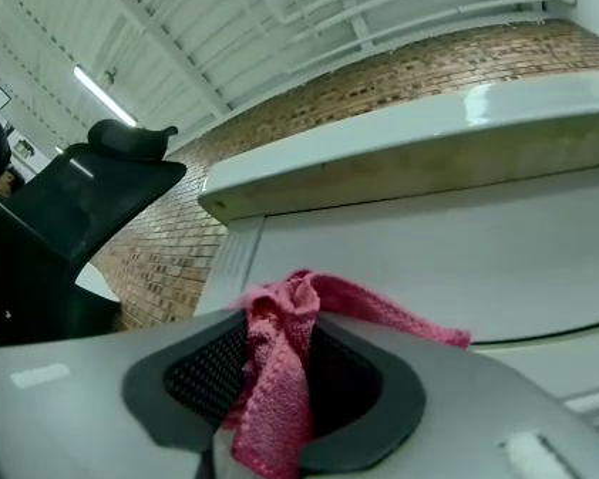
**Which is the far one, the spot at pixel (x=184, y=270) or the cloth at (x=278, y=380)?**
Farther: the spot at pixel (x=184, y=270)

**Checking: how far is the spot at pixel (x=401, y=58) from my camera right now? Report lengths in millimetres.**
1060 millimetres or so.

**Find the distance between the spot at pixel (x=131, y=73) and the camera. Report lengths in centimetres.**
The camera is 179.1 centimetres from the spot at pixel (x=131, y=73).

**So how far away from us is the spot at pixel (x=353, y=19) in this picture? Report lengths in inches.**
46.6 inches.

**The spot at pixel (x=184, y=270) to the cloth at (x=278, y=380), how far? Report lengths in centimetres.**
approx 115.2 centimetres

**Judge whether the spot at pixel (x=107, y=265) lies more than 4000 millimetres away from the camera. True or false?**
False.

